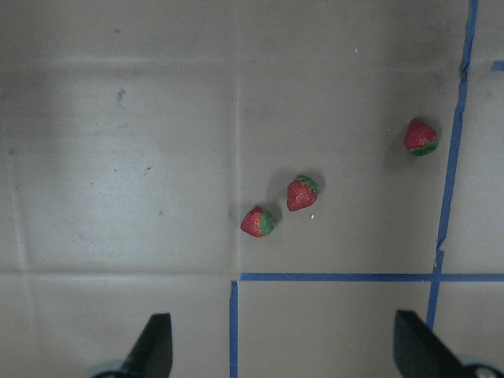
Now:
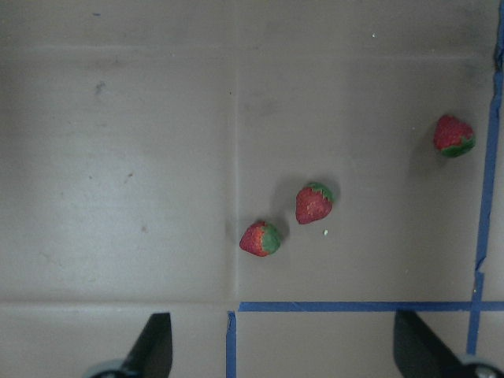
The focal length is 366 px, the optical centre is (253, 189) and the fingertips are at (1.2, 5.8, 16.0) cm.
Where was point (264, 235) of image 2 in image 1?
[260, 220]
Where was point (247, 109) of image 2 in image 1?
[247, 113]
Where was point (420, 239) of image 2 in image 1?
[392, 222]
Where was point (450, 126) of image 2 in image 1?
[417, 130]
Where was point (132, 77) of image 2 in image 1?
[149, 85]
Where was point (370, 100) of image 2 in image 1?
[352, 105]
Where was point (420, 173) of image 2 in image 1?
[393, 168]
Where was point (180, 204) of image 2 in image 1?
[191, 193]
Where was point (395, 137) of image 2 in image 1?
[372, 137]
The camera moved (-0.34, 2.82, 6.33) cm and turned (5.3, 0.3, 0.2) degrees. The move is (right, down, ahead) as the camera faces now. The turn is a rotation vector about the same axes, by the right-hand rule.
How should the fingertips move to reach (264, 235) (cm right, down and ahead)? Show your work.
In image 1: (260, 220)
Lens distortion: small
With the camera's turn undone = (260, 220) rotated by (-5.3, -0.3, -0.2) degrees = (258, 254)
Parallax in y = 254 − 235 = 19 px
Pixels from centre = 254 − 189 = 65 px
Depth = (focal length × move down − pixels from centre × move ahead) ÷ parallax = (366 × 2.82 − 65 × 6.33) ÷ 19 = (1032.12 − 411.45) ÷ 19 = 620.67 ÷ 19 = 32.7 cm
Right of the camera = (x − centre x) × depth ÷ focal length = (264 − 253) × 32.7 ÷ 366 = 1.0 cm
Down from the camera = (y − centre y) × depth ÷ focal length = (235 − 189) × 32.7 ÷ 366 = 4.1 cm
From the fingertips = (right, down, depth) − fingertips = (1.0, 4.1, 32.7) − (1.2, 5.8, 16.0) = (-0.2, -1.7, 16.7) cm
Between the fingers? no
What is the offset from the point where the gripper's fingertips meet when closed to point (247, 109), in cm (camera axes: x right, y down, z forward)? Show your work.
In image 1: (247, 113)
Lens distortion: small
With the camera's turn undone = (247, 113) rotated by (-5.3, -0.3, -0.2) degrees = (245, 148)
Parallax in y = 148 − 109 = 39 px
Pixels from centre = 148 − 189 = -41 px
Depth = (focal length × move down − pixels from centre × move ahead) ÷ parallax = (366 × 2.82 − (-41) × 6.33) ÷ 39 = (1032.12 − (-259.53)) ÷ 39 = 1291.65 ÷ 39 = 33.1 cm
Right of the camera = (x − centre x) × depth ÷ focal length = (247 − 253) × 33.1 ÷ 366 = -0.5 cm
Down from the camera = (y − centre y) × depth ÷ focal length = (109 − 189) × 33.1 ÷ 366 = -7.2 cm
From the fingertips = (right, down, depth) − fingertips = (-0.5, -7.2, 33.1) − (1.2, 5.8, 16.0) = (-1.7, -13.0, 17.1) cm
Between the fingers? no
